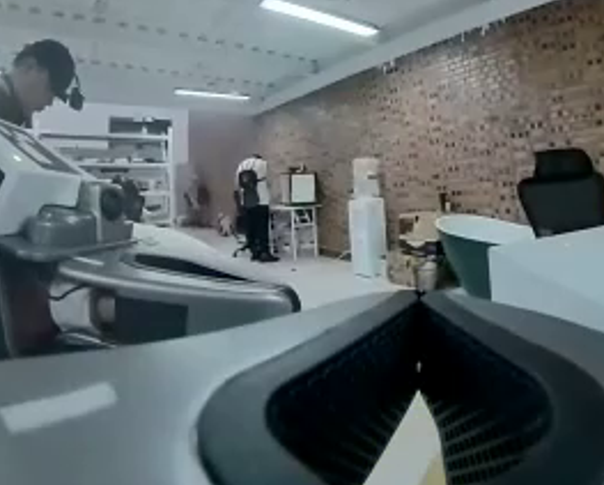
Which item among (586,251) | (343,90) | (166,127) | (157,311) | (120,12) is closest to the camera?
(157,311)

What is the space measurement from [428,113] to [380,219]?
4.320 feet

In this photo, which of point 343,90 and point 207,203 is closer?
point 343,90

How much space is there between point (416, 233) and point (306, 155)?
2.692 m

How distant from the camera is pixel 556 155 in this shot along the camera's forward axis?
1358mm

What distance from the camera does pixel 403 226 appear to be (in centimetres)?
340.2

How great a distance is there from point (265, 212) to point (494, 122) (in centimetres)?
362.3

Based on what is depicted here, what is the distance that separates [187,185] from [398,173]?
3493mm

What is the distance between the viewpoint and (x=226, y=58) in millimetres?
4482

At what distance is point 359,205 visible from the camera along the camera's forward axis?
3877mm

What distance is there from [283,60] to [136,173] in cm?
280.2

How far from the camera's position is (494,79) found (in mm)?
2460

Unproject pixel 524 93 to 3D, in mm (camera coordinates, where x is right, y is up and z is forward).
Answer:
(1792, 1171, 2246)

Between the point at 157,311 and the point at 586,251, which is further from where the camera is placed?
the point at 586,251

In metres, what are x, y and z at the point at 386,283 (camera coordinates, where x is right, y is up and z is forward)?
(0.843, -0.446, 3.604)

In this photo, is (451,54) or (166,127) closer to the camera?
(451,54)

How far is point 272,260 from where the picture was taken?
5205 mm

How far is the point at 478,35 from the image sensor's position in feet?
8.222

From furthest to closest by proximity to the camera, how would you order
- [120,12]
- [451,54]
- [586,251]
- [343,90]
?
[343,90], [120,12], [451,54], [586,251]

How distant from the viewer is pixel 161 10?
328.3cm

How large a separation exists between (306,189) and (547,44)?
3.707 m

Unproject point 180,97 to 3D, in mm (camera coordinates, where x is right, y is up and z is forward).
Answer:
(-2045, 2154, 5409)

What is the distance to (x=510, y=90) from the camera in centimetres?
235.2
